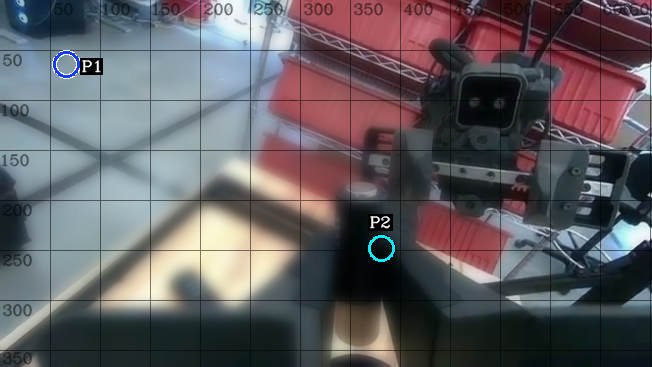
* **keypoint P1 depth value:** 266 centimetres
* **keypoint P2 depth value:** 9 centimetres
